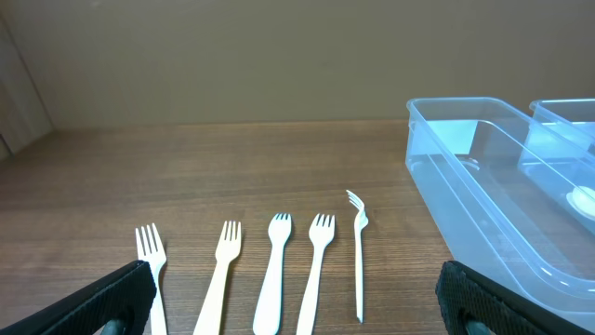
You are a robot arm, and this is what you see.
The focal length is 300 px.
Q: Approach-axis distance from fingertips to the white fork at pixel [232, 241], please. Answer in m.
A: 0.197
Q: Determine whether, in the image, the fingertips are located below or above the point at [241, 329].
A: above
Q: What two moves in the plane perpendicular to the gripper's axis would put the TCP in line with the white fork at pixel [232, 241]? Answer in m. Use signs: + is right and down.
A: (-0.073, +0.150)
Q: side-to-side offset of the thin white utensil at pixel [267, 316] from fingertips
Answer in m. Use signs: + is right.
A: -0.026
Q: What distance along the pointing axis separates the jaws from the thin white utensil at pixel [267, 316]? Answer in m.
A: 0.106
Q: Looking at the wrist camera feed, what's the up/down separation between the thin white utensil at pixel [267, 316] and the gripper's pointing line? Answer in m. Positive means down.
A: +0.157
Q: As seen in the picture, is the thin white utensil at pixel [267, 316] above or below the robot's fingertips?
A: below
